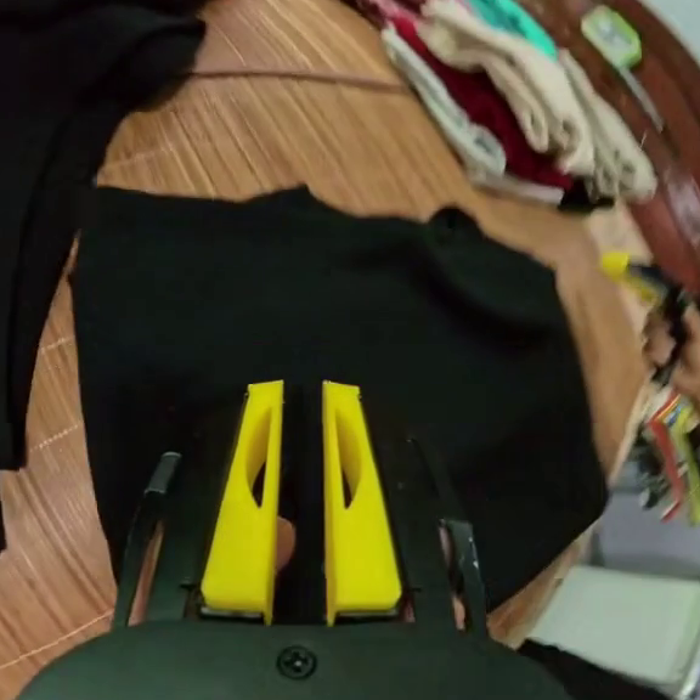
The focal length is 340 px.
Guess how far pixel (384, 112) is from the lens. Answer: Pixel (384, 112) sits 34.0 centimetres from the camera.
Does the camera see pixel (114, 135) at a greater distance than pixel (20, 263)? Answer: Yes.
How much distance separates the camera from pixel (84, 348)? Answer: Pixel (84, 348) lies at roughly 13.6 centimetres from the camera.
